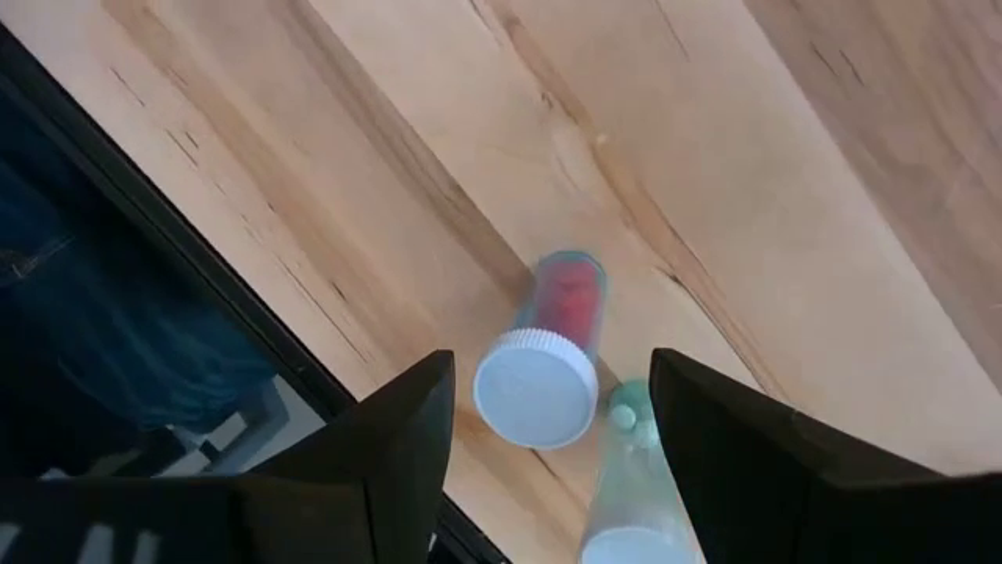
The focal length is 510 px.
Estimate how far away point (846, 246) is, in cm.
12.8
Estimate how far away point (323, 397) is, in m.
0.203
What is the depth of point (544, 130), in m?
0.139
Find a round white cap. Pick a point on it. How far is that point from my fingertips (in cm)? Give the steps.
Where the fingertips would meet: at (562, 369), depth ≈ 10.9 cm
Round white cap: at (534, 383), depth ≈ 11.7 cm
Ahead = object depth - fingertip depth = 11.7 - 10.9 = 0.8 cm
Right of the fingertips ≈ -0.6 cm
Down from the fingertips ≈ 0.5 cm
Straight-line distance = sqrt(ahead^2 + right^2 + down^2) = sqrt(0.8^2 + (-0.6)^2 + 0.5^2) = 1.1 cm
